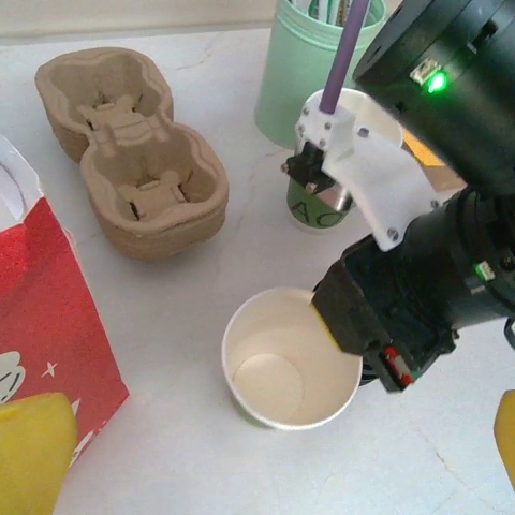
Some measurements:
[request] Would you mind estimating how wide the moulded cardboard carrier is? Answer in inches. Use a full sentence.
[reply] The moulded cardboard carrier measures 3.7 in across.
[request] Report the depth value at the moulded cardboard carrier. Answer in inches. Use a full sentence.
[reply] The camera is separated from the moulded cardboard carrier by 14.1 in.
